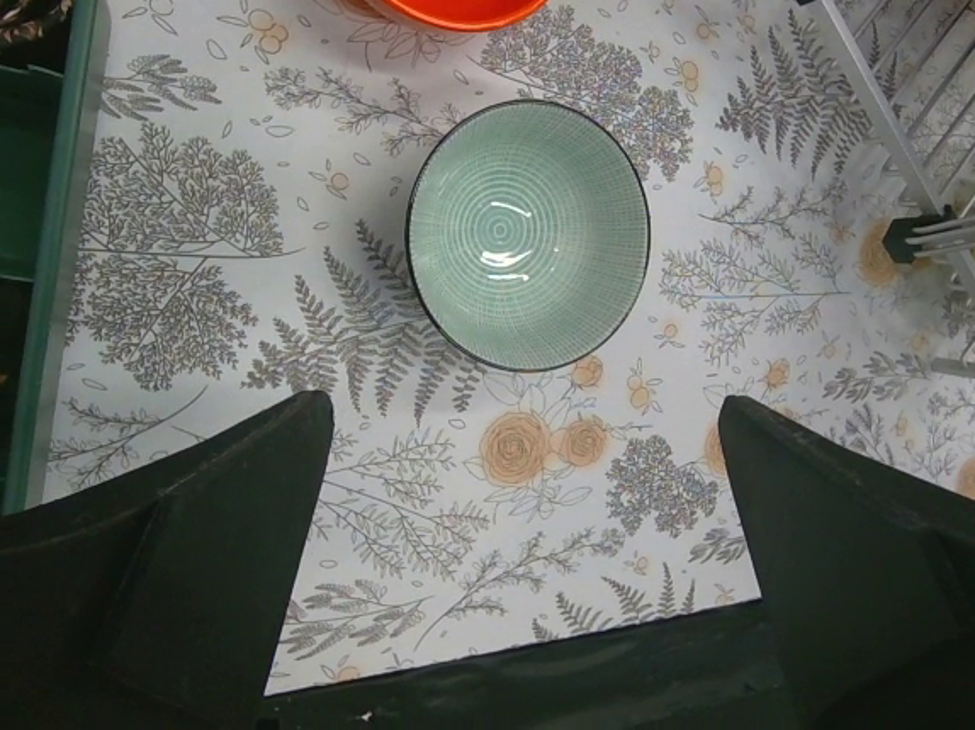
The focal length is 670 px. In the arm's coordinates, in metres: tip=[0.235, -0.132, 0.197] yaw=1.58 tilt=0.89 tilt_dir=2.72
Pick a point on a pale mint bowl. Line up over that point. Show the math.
Pale mint bowl: pixel (527, 211)
Spot straight below the gripper: (352, 337)
Gap right in the picture ~ 0.080 m
Gap up in the picture ~ 0.059 m
Picture right, in the arm's axes = (cos(yaw), sin(yaw)) = (cos(1.58), sin(1.58)) = (-0.009, 1.000)
Picture up, in the arm's axes = (-sin(yaw), cos(yaw)) = (-1.000, -0.009)
Move = gap right * picture right + gap up * picture up = 0.080 * (-0.009, 1.000) + 0.059 * (-1.000, -0.009) = (-0.060, 0.079) m
New position = tip + move = (0.235, -0.132) + (-0.060, 0.079) = (0.175, -0.053) m
Length of the move = sqrt((-0.060)**2 + 0.079**2) = 0.099 m
Lined up before moving (within 0.02 m)? 0.099 >= 0.02, so no
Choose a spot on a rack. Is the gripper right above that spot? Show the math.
Rack: pixel (907, 33)
Spot straight below the gripper: (352, 337)
Gap right in the picture ~ 0.362 m
Gap up in the picture ~ 0.188 m
Picture right, in the arm's axes = (cos(yaw), sin(yaw)) = (cos(1.58), sin(1.58)) = (-0.009, 1.000)
Picture up, in the arm's axes = (-sin(yaw), cos(yaw)) = (-1.000, -0.009)
Move = gap right * picture right + gap up * picture up = 0.362 * (-0.009, 1.000) + 0.188 * (-1.000, -0.009) = (-0.191, 0.360) m
New position = tip + move = (0.235, -0.132) + (-0.191, 0.360) = (0.044, 0.228) m
Length of the move = sqrt((-0.191)**2 + 0.360**2) = 0.408 m
Lined up (within 0.02 m)? 0.408 >= 0.02, so no
